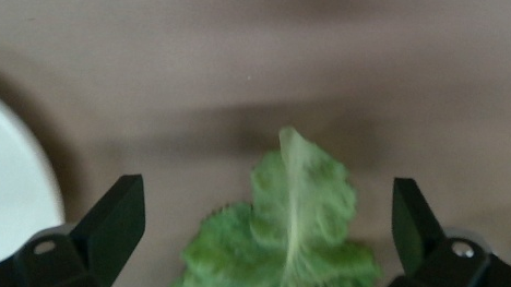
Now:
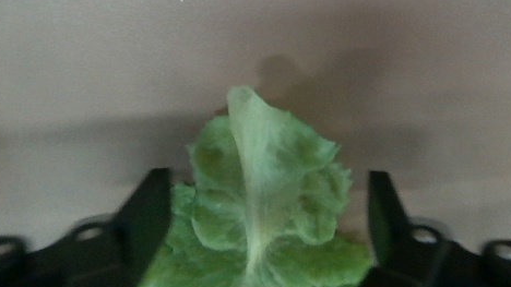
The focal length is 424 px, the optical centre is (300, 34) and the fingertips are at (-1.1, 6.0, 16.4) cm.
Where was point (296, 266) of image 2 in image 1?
[321, 258]
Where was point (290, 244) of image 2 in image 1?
[317, 242]
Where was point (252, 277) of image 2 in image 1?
[291, 267]
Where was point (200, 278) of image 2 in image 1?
[253, 270]
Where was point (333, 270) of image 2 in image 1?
[346, 261]
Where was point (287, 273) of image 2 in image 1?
[315, 263]
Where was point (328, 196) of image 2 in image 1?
[341, 206]
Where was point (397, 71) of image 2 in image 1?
[388, 112]
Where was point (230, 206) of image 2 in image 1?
[276, 214]
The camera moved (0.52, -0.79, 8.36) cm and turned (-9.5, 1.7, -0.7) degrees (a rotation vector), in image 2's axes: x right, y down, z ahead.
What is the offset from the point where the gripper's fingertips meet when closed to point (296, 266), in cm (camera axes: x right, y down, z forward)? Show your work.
In image 1: (321, 258)
Lens distortion: small
With the camera's turn undone = (321, 258) rotated by (9.5, -1.7, 0.7) degrees = (305, 175)
Shift in y = 175 - 266 = -91 px
Pixels from centre = 175 - 34 = 141 px
Depth = (focal length · move down - pixels from centre · move ahead) / shift = (424 · (-0.79) - 141 · 8.36) / (-91) = (-334.96 - 1178.76) / (-91) = -1513.72 / (-91) = 16.6 cm
Right of the camera = (x - centre x) · depth / focal length = (296 - 300) · 16.6 / 424 = -0.2 cm
Down from the camera = (y - centre y) · depth / focal length = (266 - 34) · 16.6 / 424 = 9.1 cm
Offset = (right, down, depth) - fingertips = (-0.2, 9.1, 16.6) - (-1.1, 6.0, 16.4) = (0.9, 3.1, 0.2) cm
Between the fingers? no
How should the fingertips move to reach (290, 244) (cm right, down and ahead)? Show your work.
In image 1: (317, 242)
Lens distortion: small
With the camera's turn undone = (317, 242) rotated by (9.5, -1.7, 0.7) degrees = (302, 161)
Shift in y = 161 - 244 = -83 px
Pixels from centre = 161 - 34 = 127 px
Depth = (focal length · move down - pixels from centre · move ahead) / shift = (424 · (-0.79) - 127 · 8.36) / (-83) = (-334.96 - 1061.72) / (-83) = -1396.68 / (-83) = 16.8 cm
Right of the camera = (x - centre x) · depth / focal length = (290 - 300) · 16.8 / 424 = -0.4 cm
Down from the camera = (y - centre y) · depth / focal length = (244 - 34) · 16.8 / 424 = 8.3 cm
Offset = (right, down, depth) - fingertips = (-0.4, 8.3, 16.8) - (-1.1, 6.0, 16.4) = (0.7, 2.3, 0.4) cm
Between the fingers? no
